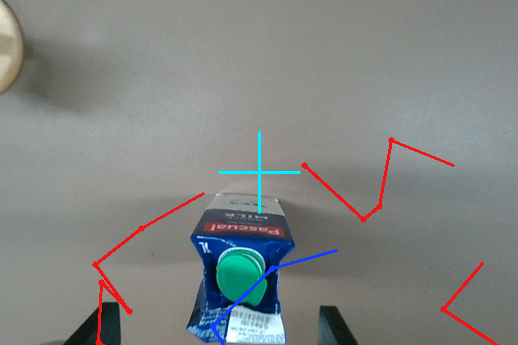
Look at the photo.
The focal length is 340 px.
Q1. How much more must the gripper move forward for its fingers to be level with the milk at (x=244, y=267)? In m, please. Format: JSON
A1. {"result_m": 0.046}

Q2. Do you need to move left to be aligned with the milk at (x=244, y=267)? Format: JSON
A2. {"result": false}

